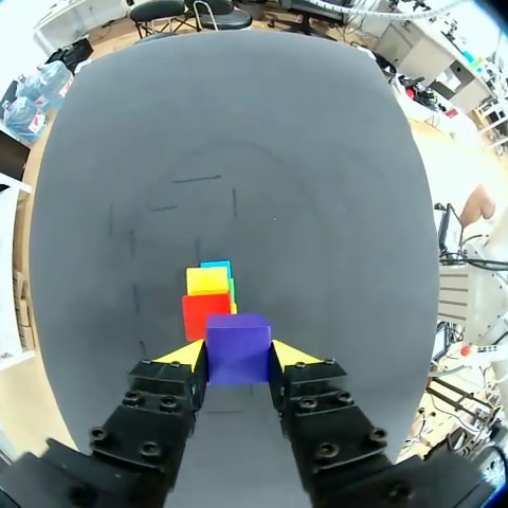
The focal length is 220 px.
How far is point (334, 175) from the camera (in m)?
0.26
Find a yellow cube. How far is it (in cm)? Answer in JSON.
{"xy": [203, 280], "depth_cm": 16.4}
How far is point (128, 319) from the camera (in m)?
0.25
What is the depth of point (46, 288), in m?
0.25
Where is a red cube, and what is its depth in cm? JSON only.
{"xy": [199, 307], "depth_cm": 13.4}
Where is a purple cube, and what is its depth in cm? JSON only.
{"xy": [237, 338], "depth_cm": 9.5}
